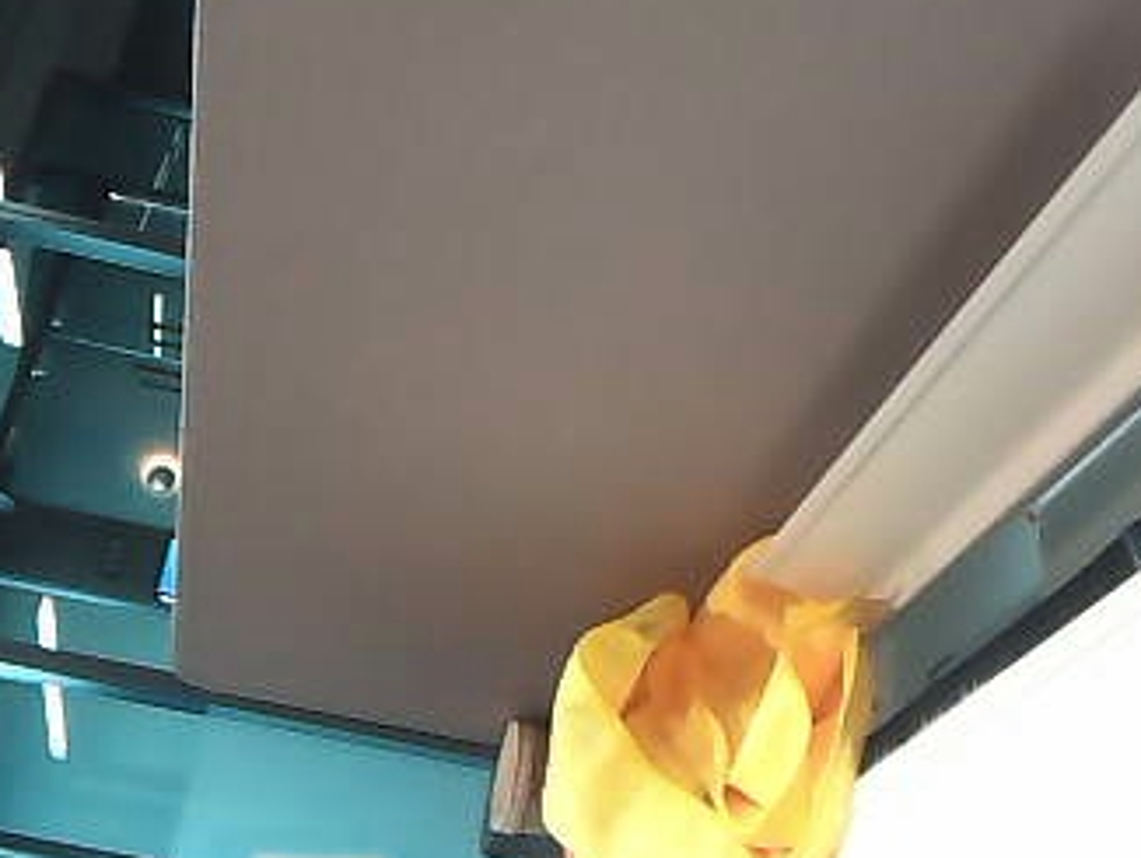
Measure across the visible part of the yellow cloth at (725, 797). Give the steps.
Physical size ≈ 13.9 cm
Opposite edges: (552, 754), (844, 827)
Size in pixels = √((844 − 552)² + (827 − 754)²) = 301 px
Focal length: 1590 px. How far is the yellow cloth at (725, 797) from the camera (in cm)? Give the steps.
Depth = focal length × physical size / size in pixels = 1590 × 13.9 / 301 = 73.4 cm
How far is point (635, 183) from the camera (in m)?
0.581
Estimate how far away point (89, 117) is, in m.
5.213
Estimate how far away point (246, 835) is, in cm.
298.3
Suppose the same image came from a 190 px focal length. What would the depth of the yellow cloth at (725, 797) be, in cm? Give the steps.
Depth = focal length × physical size / size in pixels = 190 × 13.9 / 301 = 8.8 cm
